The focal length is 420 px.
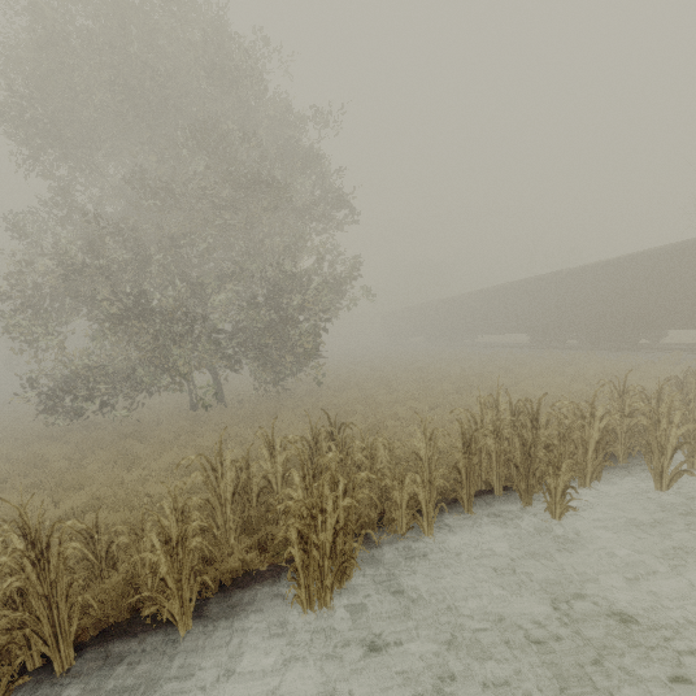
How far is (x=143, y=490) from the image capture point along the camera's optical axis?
9.27 m

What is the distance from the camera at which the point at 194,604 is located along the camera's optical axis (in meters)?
4.93

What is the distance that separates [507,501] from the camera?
7.75m

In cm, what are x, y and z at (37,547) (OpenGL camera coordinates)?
(-342, -220, -431)

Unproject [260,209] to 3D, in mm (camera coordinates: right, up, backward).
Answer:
(-3298, 5092, -15763)

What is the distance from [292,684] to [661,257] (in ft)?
73.5

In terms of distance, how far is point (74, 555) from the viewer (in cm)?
671

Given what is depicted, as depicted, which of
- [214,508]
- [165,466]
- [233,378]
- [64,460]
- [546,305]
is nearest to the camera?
[214,508]

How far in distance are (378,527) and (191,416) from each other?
13701mm

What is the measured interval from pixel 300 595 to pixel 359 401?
38.5 ft

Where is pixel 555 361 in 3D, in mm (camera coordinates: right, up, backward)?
(11343, -849, -23261)

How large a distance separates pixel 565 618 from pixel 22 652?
6.39m

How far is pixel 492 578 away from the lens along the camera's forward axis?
18.7ft

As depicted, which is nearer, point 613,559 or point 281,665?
point 281,665

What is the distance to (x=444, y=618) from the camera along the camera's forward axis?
5024 millimetres

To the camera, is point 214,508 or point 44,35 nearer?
point 214,508

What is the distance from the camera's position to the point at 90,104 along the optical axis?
14.8 metres

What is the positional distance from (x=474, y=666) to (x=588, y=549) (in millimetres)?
2949

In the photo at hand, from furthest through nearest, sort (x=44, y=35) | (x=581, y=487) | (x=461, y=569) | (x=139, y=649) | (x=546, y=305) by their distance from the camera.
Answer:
(x=546, y=305) → (x=44, y=35) → (x=581, y=487) → (x=461, y=569) → (x=139, y=649)

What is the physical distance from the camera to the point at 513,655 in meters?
4.45

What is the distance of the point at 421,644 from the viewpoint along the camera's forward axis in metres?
4.64

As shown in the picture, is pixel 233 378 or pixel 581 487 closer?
pixel 581 487

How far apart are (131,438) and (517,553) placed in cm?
1337
